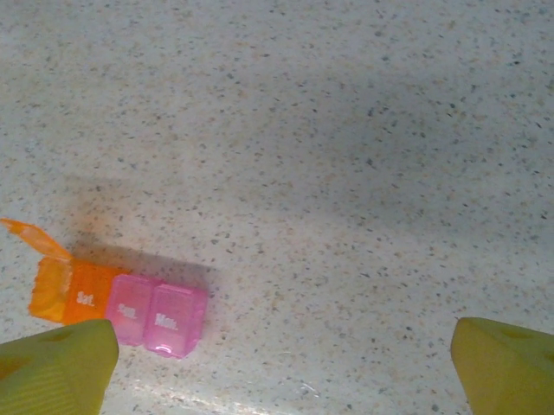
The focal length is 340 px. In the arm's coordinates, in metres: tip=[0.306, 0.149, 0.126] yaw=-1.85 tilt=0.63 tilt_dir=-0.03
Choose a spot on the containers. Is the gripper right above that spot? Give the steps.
Containers: pixel (121, 304)
Spot straight below the gripper: (317, 296)
Gap right in the image ~ -0.118 m
Gap up in the image ~ -0.004 m
Image right, in the arm's axes = (cos(yaw), sin(yaw)) = (cos(-1.85), sin(-1.85)) = (-0.276, -0.961)
Image up, in the arm's axes = (-sin(yaw), cos(yaw)) = (0.961, -0.276)
Move = gap right * image right + gap up * image up = -0.118 * (-0.276, -0.961) + (-0.004) * (0.961, -0.276) = (0.029, 0.115) m
New position = tip + move = (0.306, 0.149) + (0.029, 0.115) = (0.335, 0.264) m
Length of the move = sqrt(0.029**2 + 0.115**2) = 0.119 m
Lined up (within 0.02 m)? 0.119 >= 0.02, so no
